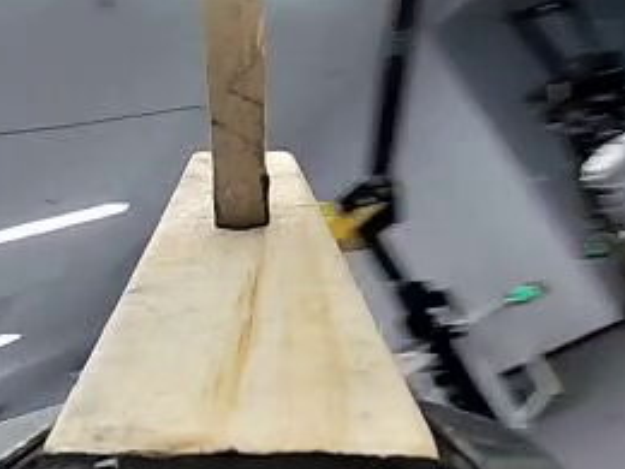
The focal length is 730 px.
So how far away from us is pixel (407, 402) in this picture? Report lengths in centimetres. Roughly 7.7 centimetres
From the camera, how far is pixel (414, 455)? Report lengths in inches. Roughly 2.6 inches
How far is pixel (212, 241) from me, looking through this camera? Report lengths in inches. Roughly 4.6 inches
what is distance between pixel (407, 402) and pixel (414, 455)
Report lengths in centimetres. Roughly 1.0 centimetres
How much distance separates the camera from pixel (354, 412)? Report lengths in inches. Roughly 2.9 inches
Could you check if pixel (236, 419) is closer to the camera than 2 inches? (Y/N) N
